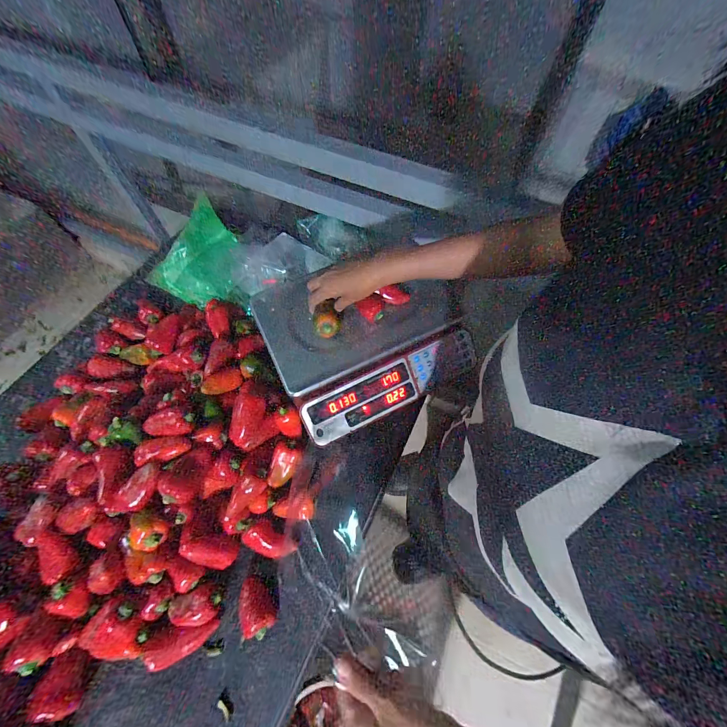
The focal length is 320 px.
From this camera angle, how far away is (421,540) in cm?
53.8

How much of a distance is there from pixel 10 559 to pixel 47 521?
87 mm

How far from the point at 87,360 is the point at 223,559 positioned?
463mm

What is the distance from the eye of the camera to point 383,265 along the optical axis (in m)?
0.473

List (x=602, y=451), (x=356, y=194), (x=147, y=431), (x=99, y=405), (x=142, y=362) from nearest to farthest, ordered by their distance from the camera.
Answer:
(x=602, y=451) → (x=147, y=431) → (x=99, y=405) → (x=142, y=362) → (x=356, y=194)

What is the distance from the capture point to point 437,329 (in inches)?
23.17

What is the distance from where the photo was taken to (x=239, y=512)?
51.1 centimetres

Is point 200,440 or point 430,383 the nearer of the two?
point 200,440

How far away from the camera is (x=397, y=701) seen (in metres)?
0.295

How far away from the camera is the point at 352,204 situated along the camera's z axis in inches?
28.42

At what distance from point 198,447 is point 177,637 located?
0.253 meters

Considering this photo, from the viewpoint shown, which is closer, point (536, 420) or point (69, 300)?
point (536, 420)

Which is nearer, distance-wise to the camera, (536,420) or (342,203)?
(536,420)

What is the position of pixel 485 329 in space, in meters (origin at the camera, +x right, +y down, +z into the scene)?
(0.219, -0.061, 0.580)

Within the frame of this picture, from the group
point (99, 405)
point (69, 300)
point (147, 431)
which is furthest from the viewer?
point (69, 300)

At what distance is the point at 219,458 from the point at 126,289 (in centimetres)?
47.9

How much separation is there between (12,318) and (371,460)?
1716mm

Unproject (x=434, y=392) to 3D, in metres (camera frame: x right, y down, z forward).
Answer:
(0.135, 0.054, 0.615)

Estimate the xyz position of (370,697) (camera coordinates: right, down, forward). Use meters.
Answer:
(0.007, 0.304, 0.294)

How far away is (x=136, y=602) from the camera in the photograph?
0.440 m

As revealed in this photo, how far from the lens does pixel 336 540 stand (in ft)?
1.743

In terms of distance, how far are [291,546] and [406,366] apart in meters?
0.351

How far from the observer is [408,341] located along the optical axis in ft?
1.900
